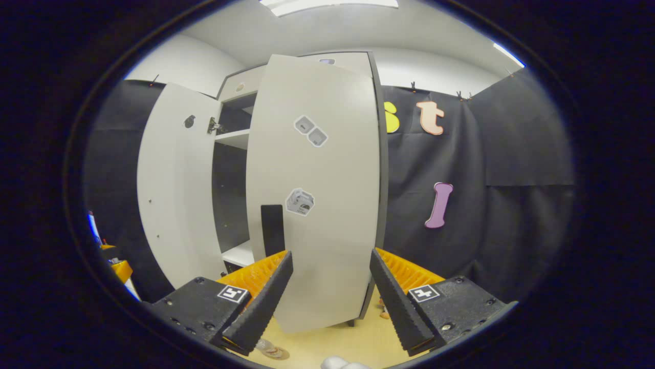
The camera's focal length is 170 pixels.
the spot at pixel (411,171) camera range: 81 cm
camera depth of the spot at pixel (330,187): 31 cm
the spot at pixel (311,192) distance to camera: 30 cm
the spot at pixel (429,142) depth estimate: 77 cm
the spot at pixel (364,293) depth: 36 cm
